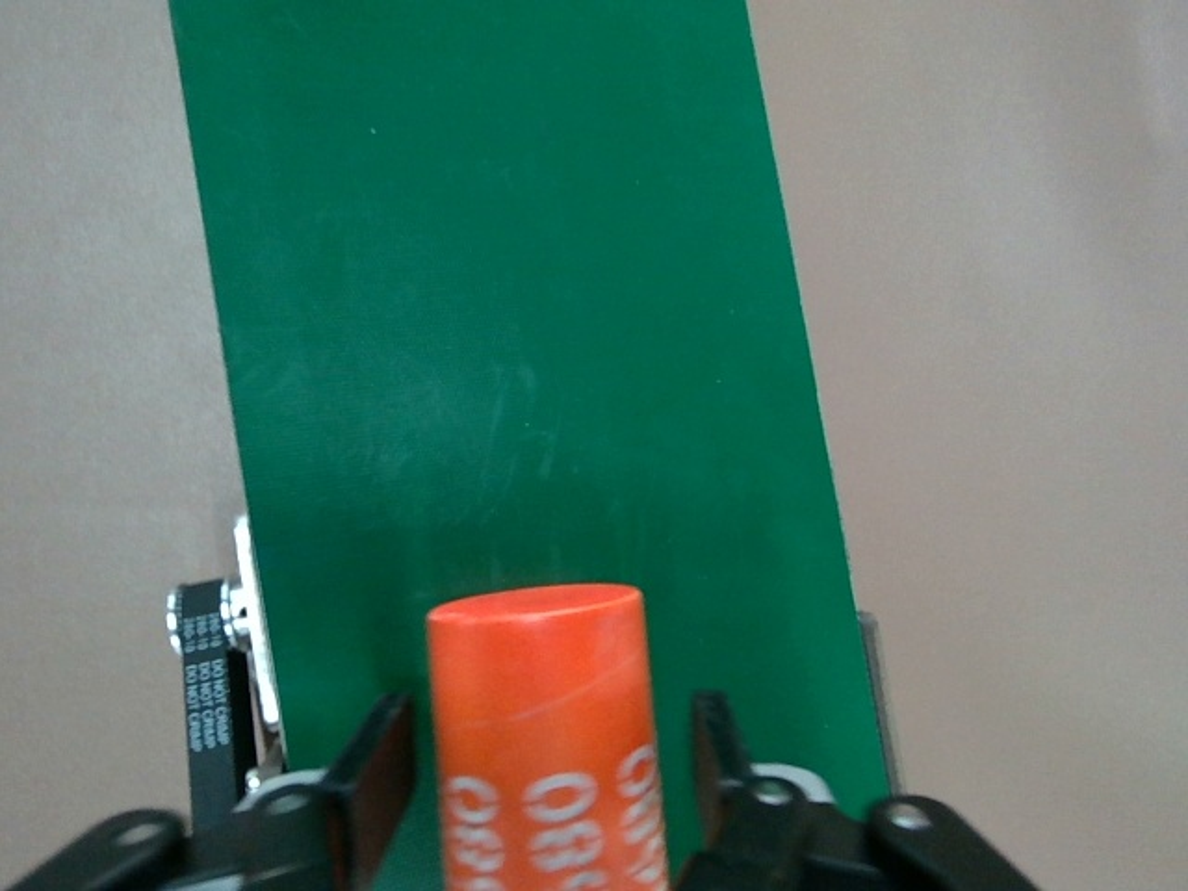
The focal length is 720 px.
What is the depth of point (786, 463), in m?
0.193
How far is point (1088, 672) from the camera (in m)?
0.303
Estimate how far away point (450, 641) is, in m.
0.132
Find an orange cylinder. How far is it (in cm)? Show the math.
Location: (542, 713)
Edge pixels: (437, 749), (656, 734)
Size in pixels = sqrt((656 - 437)^2 + (749 - 734)^2) = 220 px
Real size ≈ 4.2 cm
Distance = focal length * real size / size in pixels = 720 * 4.2 / 220 = 13.7 cm
